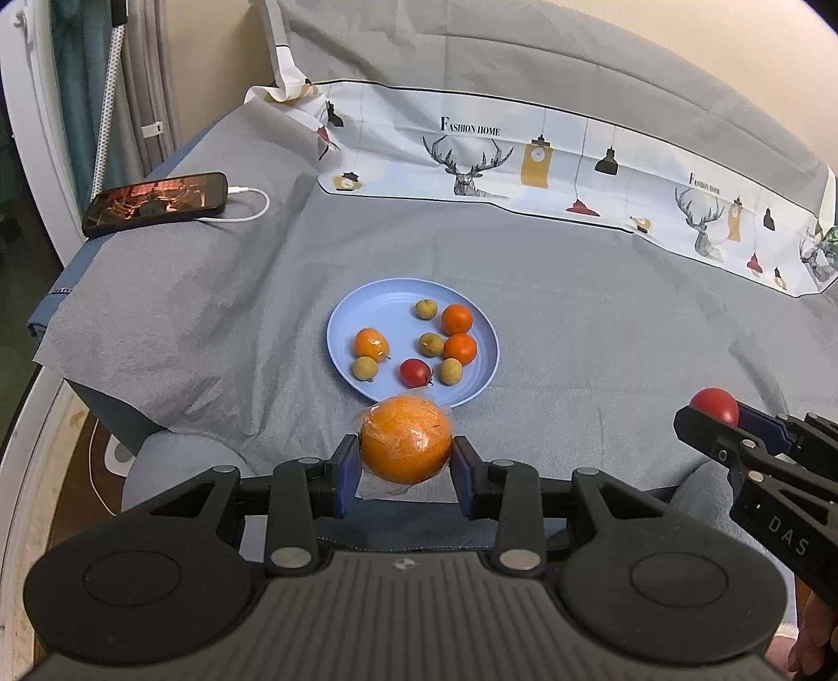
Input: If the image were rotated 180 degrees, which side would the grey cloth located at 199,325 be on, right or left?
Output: Right
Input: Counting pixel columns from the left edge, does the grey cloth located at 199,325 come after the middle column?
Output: No
